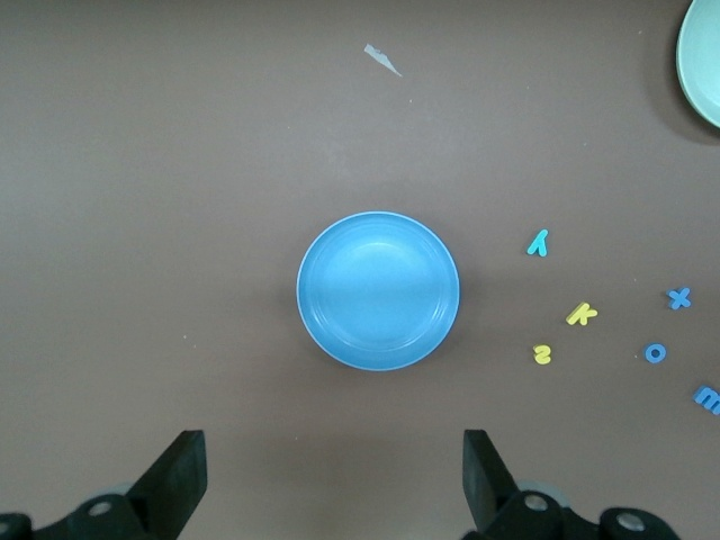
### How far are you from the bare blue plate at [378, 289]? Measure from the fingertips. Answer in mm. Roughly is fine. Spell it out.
Three hundred eighty-eight millimetres

